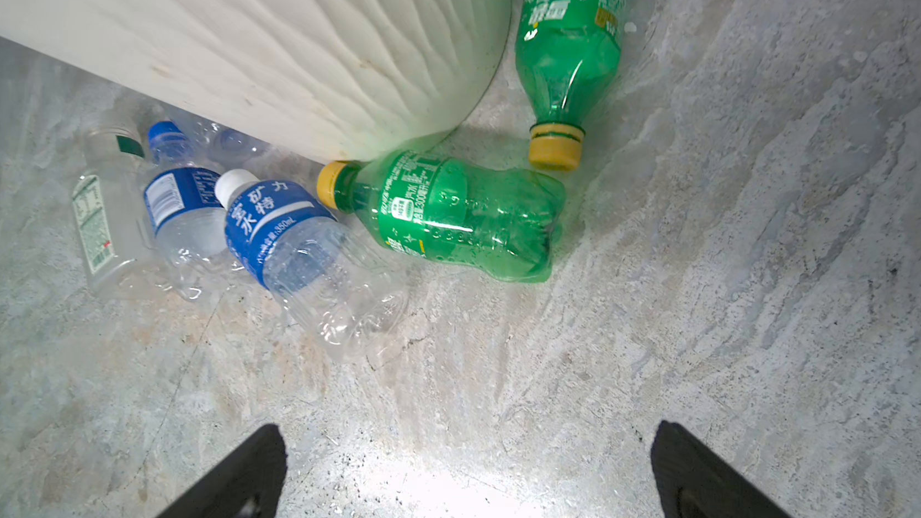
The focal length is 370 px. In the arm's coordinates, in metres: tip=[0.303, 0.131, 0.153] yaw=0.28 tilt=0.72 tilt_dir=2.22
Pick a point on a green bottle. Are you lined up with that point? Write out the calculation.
Green bottle: at (568, 49)
Going straight down, the gripper lands at: (532, 364)
Gap right in the image ≈ 0.032 m
Gap up in the image ≈ 0.161 m
Image right, in the arm's axes = (cos(yaw), sin(yaw)) = (cos(0.28), sin(0.28)) = (0.961, 0.276)
Image up, in the arm's axes = (-sin(yaw), cos(yaw)) = (-0.276, 0.961)
Move = gap right * image right + gap up * image up = 0.032 * (0.961, 0.276) + 0.161 * (-0.276, 0.961) = (-0.014, 0.164) m
Target = tip + move = (0.303, 0.131) + (-0.014, 0.164) = (0.289, 0.295) m
Length of the move = sqrt((-0.014)^2 + 0.164^2) = 0.165 m
Lined up (within 0.02 m)? 0.165 >= 0.02, so no
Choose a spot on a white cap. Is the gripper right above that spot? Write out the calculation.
White cap: at (237, 178)
Going straight down, the gripper lands at: (532, 364)
Gap right in the image ≈ -0.205 m
Gap up in the image ≈ 0.119 m
Image right, in the arm's axes = (cos(yaw), sin(yaw)) = (cos(0.28), sin(0.28)) = (0.961, 0.276)
Image up, in the arm's axes = (-sin(yaw), cos(yaw)) = (-0.276, 0.961)
Move = gap right * image right + gap up * image up = -0.205 * (0.961, 0.276) + 0.119 * (-0.276, 0.961) = (-0.230, 0.058) m
Target = tip + move = (0.303, 0.131) + (-0.230, 0.058) = (0.073, 0.189) m
Length of the move = sqrt((-0.230)^2 + 0.058^2) = 0.237 m
Lined up (within 0.02 m)? 0.237 >= 0.02, so no
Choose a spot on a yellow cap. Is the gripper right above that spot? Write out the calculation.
Yellow cap: at (557, 139)
Going straight down, the gripper lands at: (532, 364)
Gap right in the image ≈ 0.023 m
Gap up in the image ≈ 0.119 m
Image right, in the arm's axes = (cos(yaw), sin(yaw)) = (cos(0.28), sin(0.28)) = (0.961, 0.276)
Image up, in the arm's axes = (-sin(yaw), cos(yaw)) = (-0.276, 0.961)
Move = gap right * image right + gap up * image up = 0.023 * (0.961, 0.276) + 0.119 * (-0.276, 0.961) = (-0.011, 0.121) m
Target = tip + move = (0.303, 0.131) + (-0.011, 0.121) = (0.292, 0.252) m
Length of the move = sqrt((-0.011)^2 + 0.121^2) = 0.121 m
Lined up (within 0.02 m)? 0.121 >= 0.02, so no
